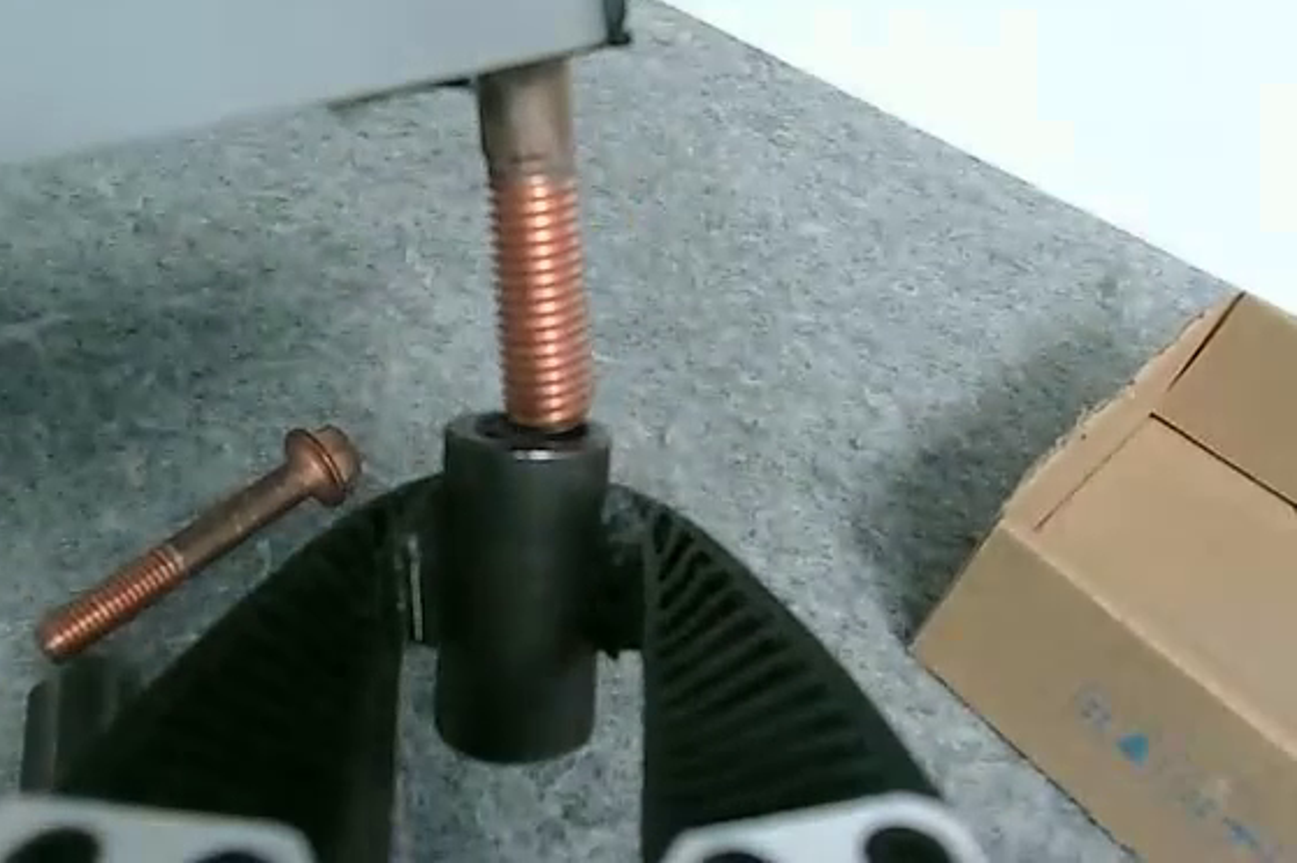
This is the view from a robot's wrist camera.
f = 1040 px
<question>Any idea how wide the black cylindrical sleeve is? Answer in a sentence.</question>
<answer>The estimated width of the black cylindrical sleeve is 0.017 meters.</answer>
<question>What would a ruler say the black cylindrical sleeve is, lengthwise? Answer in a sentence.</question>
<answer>In the real world, the longest dimension of the black cylindrical sleeve is about 0.036 meters.</answer>
